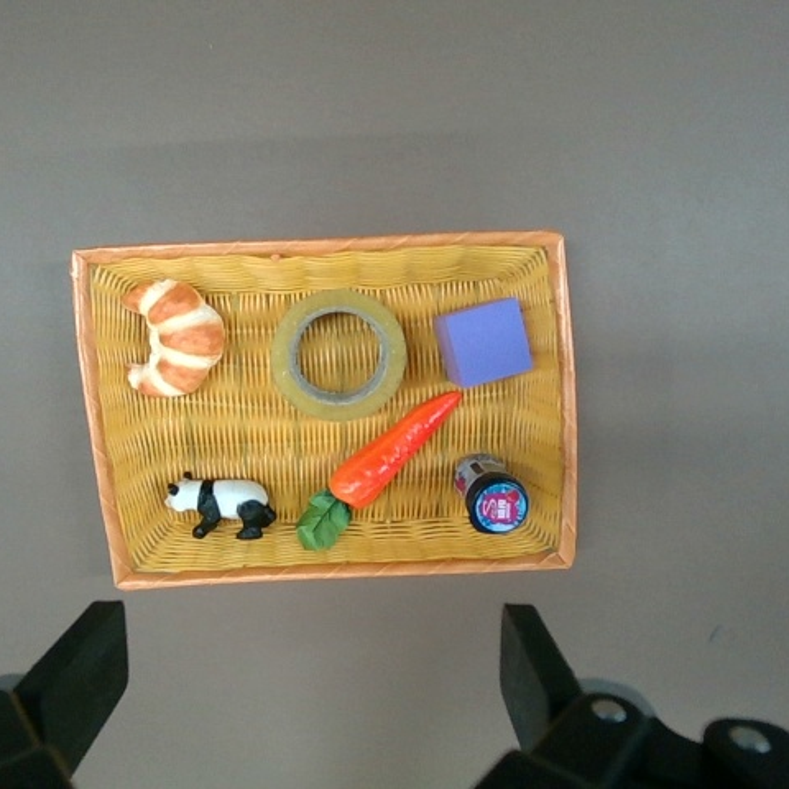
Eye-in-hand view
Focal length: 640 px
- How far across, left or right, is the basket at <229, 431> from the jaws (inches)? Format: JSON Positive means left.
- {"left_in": 4.1}
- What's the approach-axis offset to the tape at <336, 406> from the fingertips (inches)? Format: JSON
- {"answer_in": 14.8}
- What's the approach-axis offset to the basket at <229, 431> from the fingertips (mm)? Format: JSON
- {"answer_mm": 420}
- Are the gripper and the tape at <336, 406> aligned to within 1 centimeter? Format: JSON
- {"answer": false}
